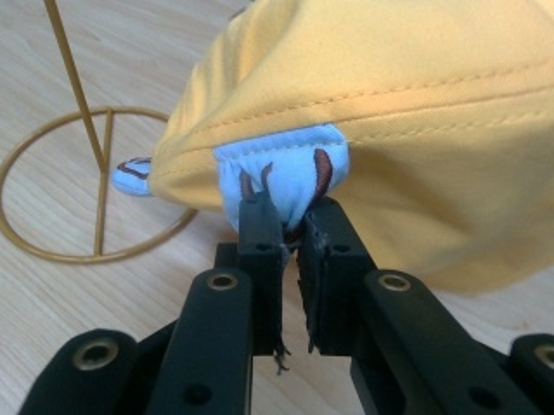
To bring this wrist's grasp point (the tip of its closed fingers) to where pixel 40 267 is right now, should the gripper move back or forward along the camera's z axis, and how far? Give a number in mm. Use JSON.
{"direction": "forward", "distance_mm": 117}

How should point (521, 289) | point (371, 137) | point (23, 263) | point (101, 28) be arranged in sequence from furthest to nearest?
point (101, 28)
point (521, 289)
point (23, 263)
point (371, 137)

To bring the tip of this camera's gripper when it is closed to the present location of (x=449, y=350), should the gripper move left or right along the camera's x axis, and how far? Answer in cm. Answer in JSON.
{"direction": "right", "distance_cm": 2.5}

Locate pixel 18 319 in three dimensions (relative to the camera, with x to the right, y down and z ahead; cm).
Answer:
(-15.2, 6.6, 20.9)

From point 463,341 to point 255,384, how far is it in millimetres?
171

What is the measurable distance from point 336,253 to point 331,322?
1.6 centimetres

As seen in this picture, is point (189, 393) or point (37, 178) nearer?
point (189, 393)

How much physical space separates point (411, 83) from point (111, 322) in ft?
0.66

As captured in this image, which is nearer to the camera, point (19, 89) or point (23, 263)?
point (23, 263)

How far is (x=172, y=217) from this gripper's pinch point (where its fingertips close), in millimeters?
171

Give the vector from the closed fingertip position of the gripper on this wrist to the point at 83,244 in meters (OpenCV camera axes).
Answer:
(-0.130, 0.019, 0.131)

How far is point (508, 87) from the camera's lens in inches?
4.43

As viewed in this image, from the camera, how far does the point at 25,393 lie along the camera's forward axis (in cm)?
18.6

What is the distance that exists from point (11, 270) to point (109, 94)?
189mm

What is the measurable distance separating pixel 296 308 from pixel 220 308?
0.18 metres

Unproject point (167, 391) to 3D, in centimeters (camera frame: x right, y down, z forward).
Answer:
(-1.4, 2.4, 4.7)

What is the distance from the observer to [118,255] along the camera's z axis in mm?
239

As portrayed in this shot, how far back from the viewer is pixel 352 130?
0.315 ft

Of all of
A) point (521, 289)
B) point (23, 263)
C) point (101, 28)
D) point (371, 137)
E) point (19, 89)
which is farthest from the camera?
point (101, 28)

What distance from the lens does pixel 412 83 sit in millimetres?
104

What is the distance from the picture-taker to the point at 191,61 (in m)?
0.39

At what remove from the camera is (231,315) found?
0.06 metres

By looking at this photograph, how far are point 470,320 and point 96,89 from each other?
1.186ft

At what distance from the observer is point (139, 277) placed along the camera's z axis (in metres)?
0.23

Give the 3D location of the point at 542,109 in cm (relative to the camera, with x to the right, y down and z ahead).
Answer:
(7.6, -2.8, 11.3)

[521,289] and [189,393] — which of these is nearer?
[189,393]

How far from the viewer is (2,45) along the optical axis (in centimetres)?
37.5
